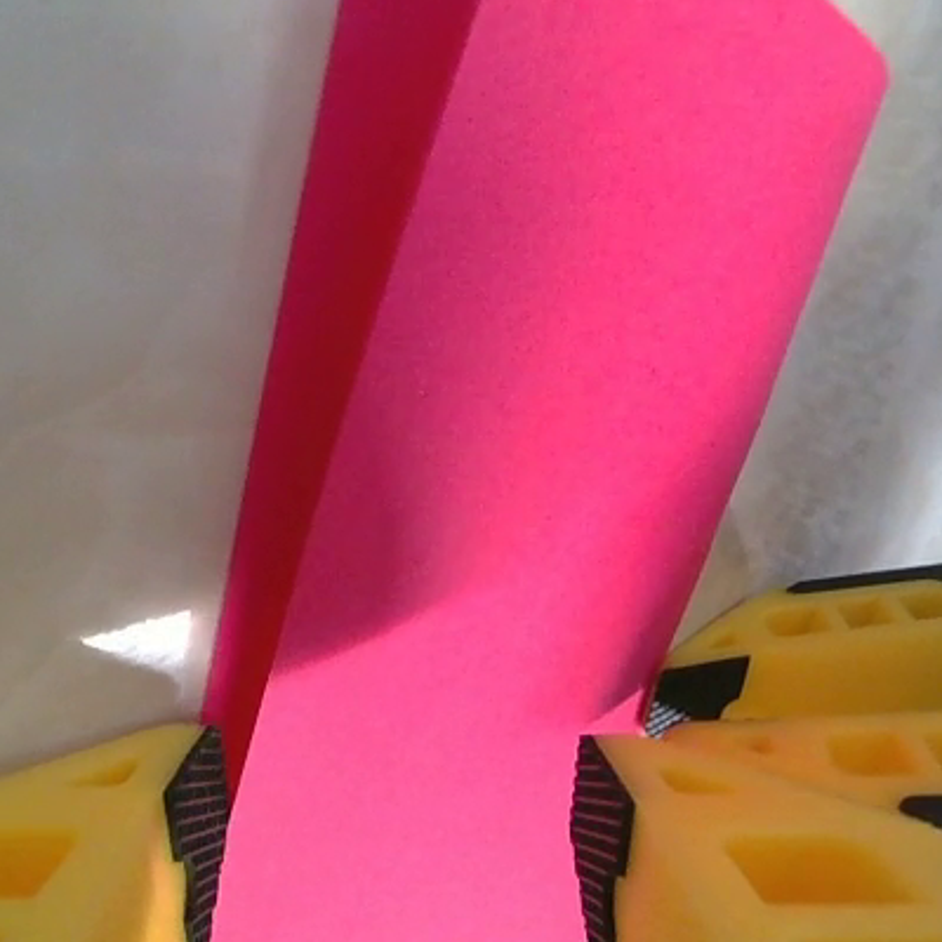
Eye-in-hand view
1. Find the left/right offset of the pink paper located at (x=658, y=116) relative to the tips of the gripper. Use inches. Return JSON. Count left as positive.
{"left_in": -1.2}
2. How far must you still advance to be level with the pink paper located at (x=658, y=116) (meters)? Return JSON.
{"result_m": 0.047}
